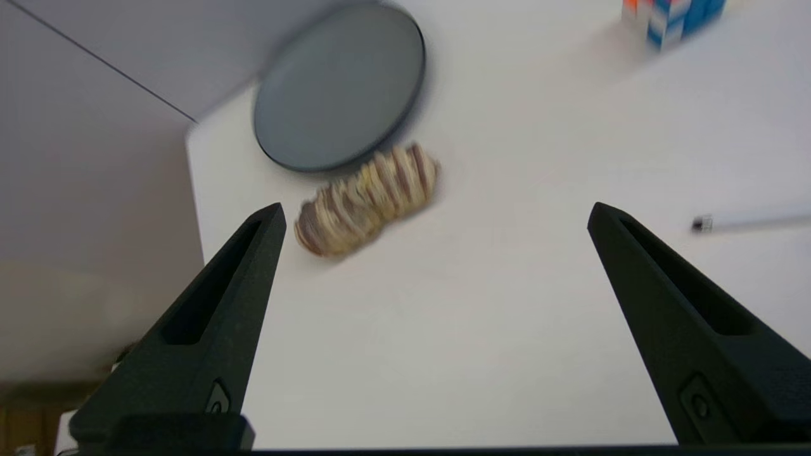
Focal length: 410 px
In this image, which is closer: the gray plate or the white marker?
The white marker.
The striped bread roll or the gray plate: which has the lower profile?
The gray plate.
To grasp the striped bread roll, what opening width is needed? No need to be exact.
Around 6 centimetres.
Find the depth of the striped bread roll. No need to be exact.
Around 38 centimetres.
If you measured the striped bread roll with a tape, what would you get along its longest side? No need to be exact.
Around 15 centimetres.
